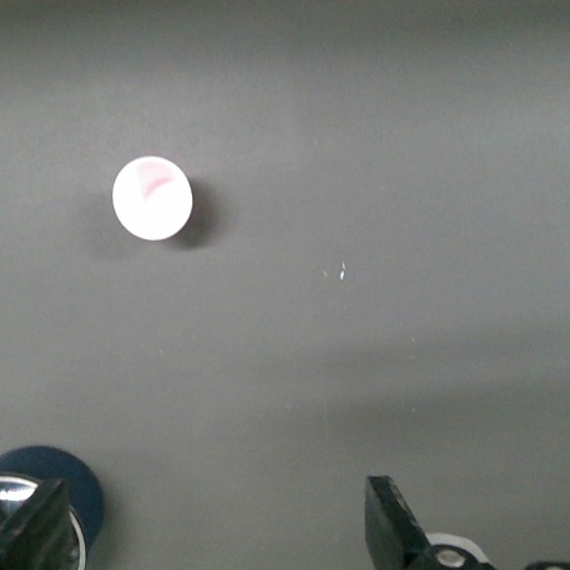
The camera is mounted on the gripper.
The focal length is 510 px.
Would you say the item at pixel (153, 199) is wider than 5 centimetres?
yes
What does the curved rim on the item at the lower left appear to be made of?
It appears to be made of shiny metal or a metallic-looking material.
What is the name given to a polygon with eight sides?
An octagon
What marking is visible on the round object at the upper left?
A faint pink patch
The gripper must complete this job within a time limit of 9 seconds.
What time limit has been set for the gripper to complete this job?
9 seconds
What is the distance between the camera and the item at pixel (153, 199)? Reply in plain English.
The item at pixel (153, 199) is at a depth of 52.7 centimetres.
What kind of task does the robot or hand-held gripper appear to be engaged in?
Tabletop object manipulation
